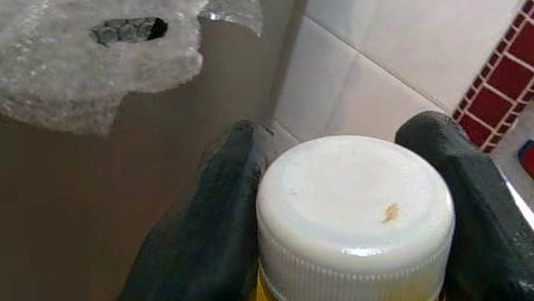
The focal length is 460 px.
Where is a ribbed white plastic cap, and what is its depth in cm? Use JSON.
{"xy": [354, 210], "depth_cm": 6.2}
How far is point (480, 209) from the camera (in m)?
0.06
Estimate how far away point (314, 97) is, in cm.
78.2
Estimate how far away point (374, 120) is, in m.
0.71
